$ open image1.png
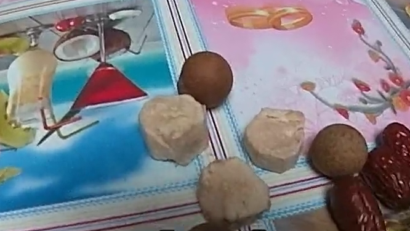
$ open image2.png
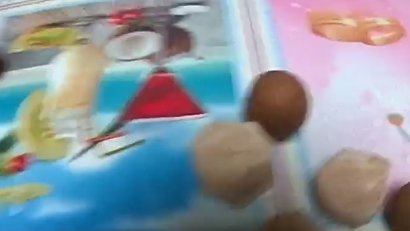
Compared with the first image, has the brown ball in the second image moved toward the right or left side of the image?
right
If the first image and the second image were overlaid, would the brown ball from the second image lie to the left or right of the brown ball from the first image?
right
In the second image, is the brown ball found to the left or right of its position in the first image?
right
